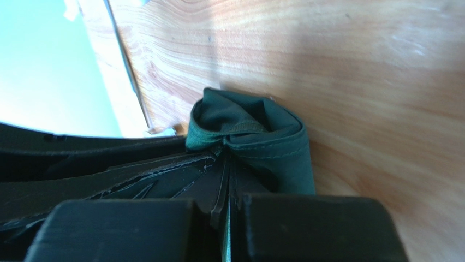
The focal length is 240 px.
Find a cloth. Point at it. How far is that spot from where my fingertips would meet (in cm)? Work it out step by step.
Where the fingertips would meet: pixel (228, 157), depth ≈ 14.9 cm
Cloth: pixel (239, 121), depth ≈ 11.0 cm
Forward = object depth − fingertip depth = 11.0 − 14.9 = -3.9 cm
Right of the fingertips ≈ 0.5 cm
Down from the fingertips ≈ -2.1 cm
Straight-line distance = √(forward² + right² + down²) = √((-3.9)² + 0.5² + (-2.1)²) = 4.5 cm
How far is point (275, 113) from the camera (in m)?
0.108
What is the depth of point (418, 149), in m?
0.071
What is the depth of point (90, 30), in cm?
49.6
